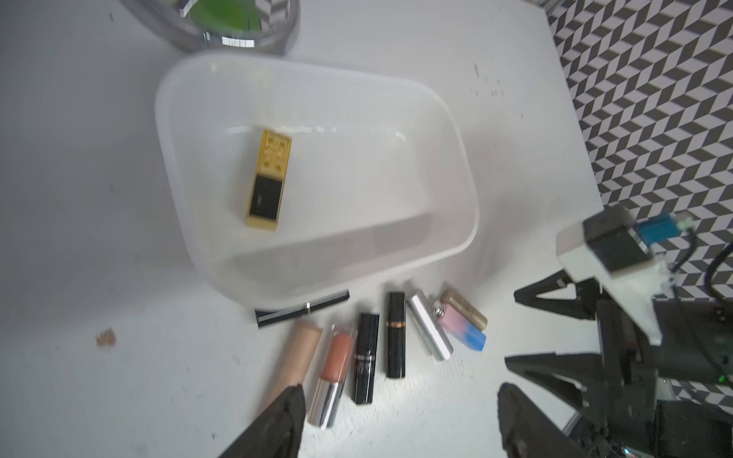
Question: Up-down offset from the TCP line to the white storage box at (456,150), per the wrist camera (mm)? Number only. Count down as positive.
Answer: -49

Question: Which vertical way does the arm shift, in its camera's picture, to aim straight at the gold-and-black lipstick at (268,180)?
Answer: up

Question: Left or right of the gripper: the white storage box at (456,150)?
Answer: right

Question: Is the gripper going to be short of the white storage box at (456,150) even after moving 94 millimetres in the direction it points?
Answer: yes

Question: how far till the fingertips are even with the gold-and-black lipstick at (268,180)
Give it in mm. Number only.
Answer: 157

